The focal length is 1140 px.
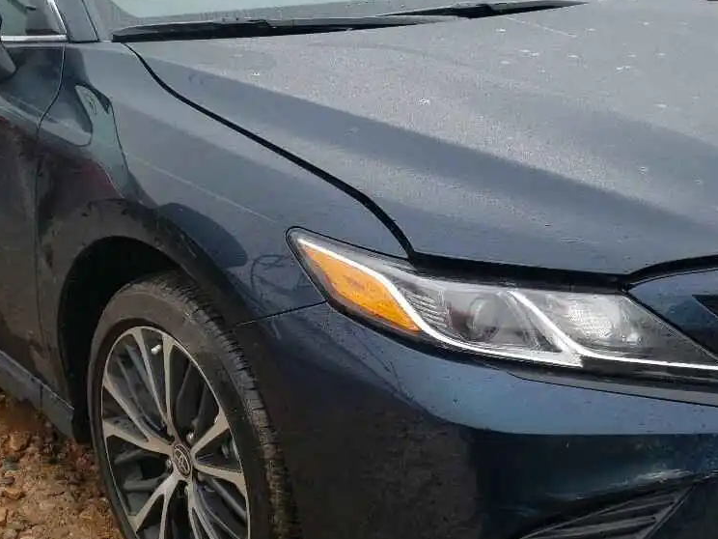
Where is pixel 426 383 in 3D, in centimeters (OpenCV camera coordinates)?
(10, 16, 161)

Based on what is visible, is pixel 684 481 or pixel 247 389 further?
pixel 247 389

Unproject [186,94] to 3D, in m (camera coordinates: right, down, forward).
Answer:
(-0.31, -0.32, 2.06)

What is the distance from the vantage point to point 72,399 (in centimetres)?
247

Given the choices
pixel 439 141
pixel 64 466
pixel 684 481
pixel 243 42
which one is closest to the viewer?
pixel 684 481

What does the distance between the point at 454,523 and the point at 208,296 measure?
1.92 ft

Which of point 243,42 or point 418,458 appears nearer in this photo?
point 418,458

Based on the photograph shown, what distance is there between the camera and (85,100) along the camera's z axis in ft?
7.23

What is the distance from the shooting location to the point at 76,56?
7.41 feet

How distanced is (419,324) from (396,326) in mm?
35

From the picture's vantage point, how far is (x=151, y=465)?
2.30m

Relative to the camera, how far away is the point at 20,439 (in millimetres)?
3007

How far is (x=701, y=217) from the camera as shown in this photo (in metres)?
1.67

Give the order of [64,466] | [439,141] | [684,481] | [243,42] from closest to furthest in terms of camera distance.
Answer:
[684,481] < [439,141] < [243,42] < [64,466]

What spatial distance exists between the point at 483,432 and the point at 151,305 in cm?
76

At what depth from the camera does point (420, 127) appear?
1.90m

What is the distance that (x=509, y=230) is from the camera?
167 cm

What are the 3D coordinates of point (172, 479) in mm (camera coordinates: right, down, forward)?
(-353, 398, 2182)

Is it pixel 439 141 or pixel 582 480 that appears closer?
pixel 582 480

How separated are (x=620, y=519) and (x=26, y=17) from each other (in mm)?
1593

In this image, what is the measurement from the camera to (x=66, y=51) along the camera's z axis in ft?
7.48

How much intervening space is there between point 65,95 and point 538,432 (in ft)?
3.98

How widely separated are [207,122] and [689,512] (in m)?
1.03
